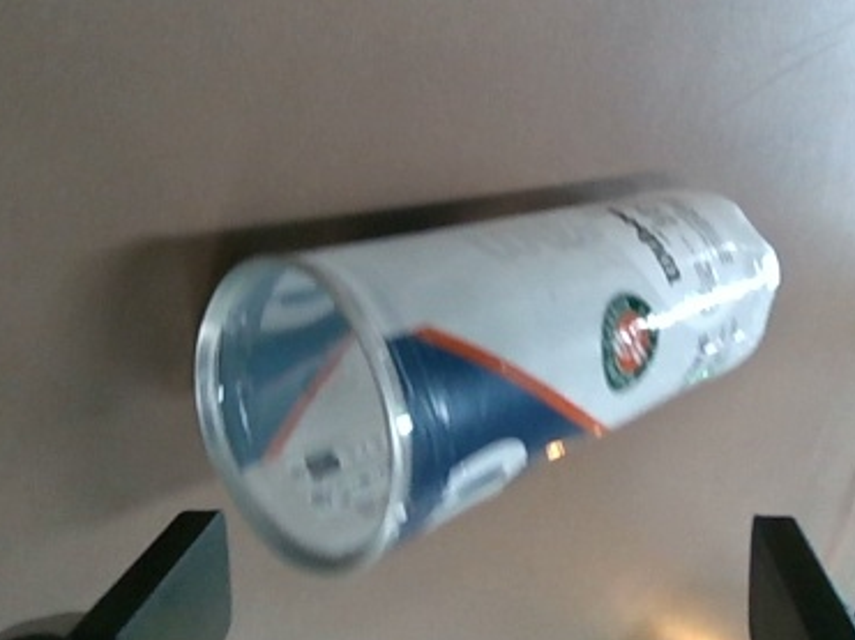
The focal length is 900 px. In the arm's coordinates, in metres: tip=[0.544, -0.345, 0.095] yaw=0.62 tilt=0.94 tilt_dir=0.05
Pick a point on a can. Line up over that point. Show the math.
Can: pixel (381, 381)
Where the gripper would land: (187, 347)
Error right in the picture ≈ 0.016 m
Error up in the picture ≈ 0.008 m (measured in the arm's xy plane; from this camera angle, the point appears below the landing spot)
Picture right, in the arm's axes = (cos(yaw), sin(yaw)) = (cos(0.62), sin(0.62)) = (0.814, 0.581)
Picture up, in the arm's axes = (-sin(yaw), cos(yaw)) = (-0.581, 0.814)
Move = error right × picture right + error up × picture up = 0.016 × (0.814, 0.581) + 0.008 × (-0.581, 0.814) = (0.008, 0.016) m
Goal = tip + move = (0.544, -0.345) + (0.008, 0.016) = (0.552, -0.329) m
Distance to move = √(0.008² + 0.016²) = 0.018 m
Lined up before the move (within 0.02 m)? 0.018 < 0.02, so yes
